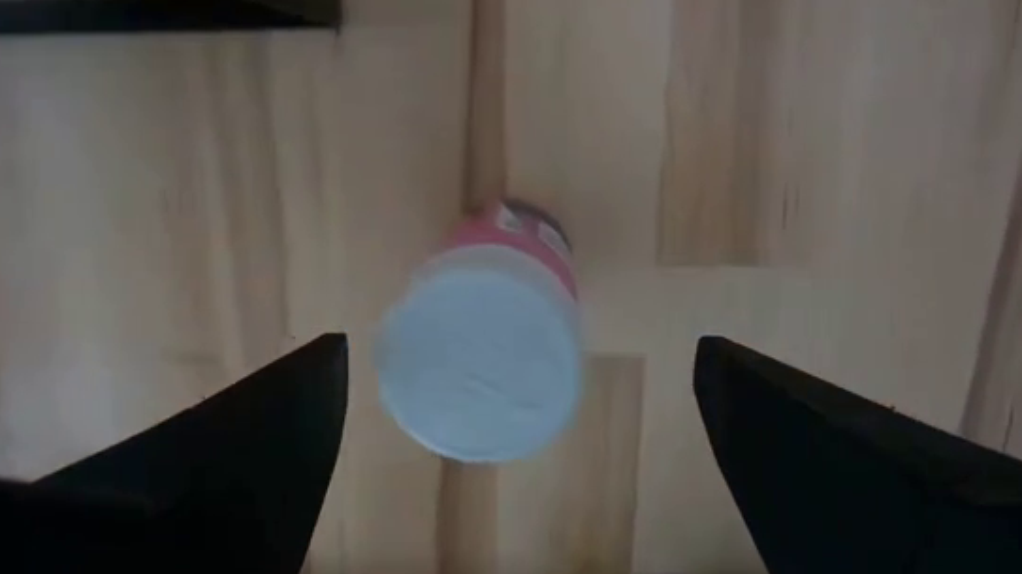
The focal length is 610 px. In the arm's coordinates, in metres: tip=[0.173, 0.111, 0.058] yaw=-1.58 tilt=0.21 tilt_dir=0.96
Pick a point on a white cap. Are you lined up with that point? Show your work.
White cap: pixel (480, 354)
Going straight down, the gripper lands at: (536, 367)
Error right in the picture ~ -0.009 m
Error up in the picture ~ 0.005 m
Picture right, in the arm's axes = (cos(yaw), sin(yaw)) = (cos(-1.58), sin(-1.58)) = (-0.009, -1.000)
Picture up, in the arm's axes = (-sin(yaw), cos(yaw)) = (1.000, -0.009)
Move = error right * picture right + error up * picture up = -0.009 * (-0.009, -1.000) + 0.005 * (1.000, -0.009) = (0.005, 0.009) m
Goal = tip + move = (0.173, 0.111) + (0.005, 0.009) = (0.178, 0.120) m
Length of the move = sqrt(0.005**2 + 0.009**2) = 0.010 m
Lined up (within 0.02 m)? 0.010 < 0.02, so yes
